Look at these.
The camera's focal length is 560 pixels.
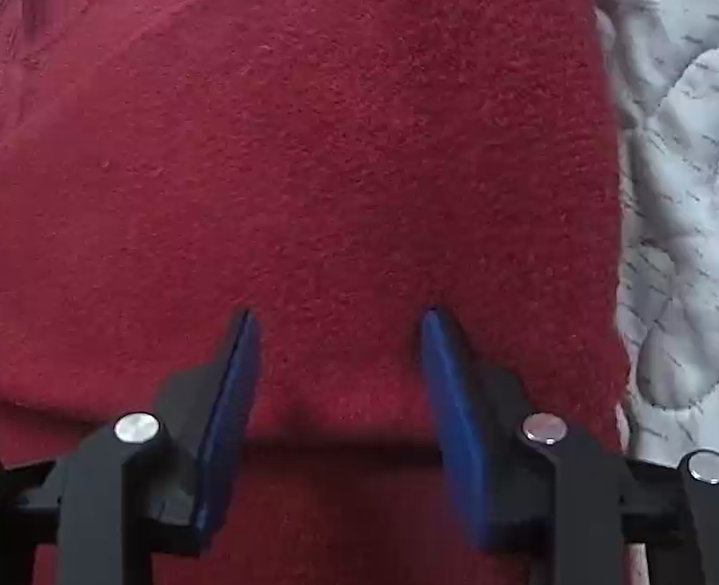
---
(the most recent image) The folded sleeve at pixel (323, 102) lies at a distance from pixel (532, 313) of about 74 mm.
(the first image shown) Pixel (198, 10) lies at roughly 169 mm from the camera.
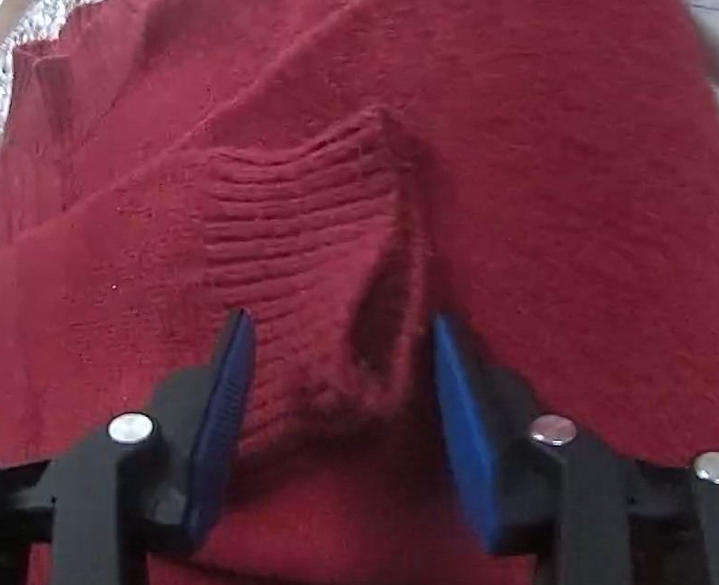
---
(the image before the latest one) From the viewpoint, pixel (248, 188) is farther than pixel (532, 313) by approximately 37 mm.
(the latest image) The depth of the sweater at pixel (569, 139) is 103 mm.
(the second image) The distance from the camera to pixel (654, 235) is 93 mm.
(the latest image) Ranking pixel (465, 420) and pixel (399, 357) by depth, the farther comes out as pixel (399, 357).
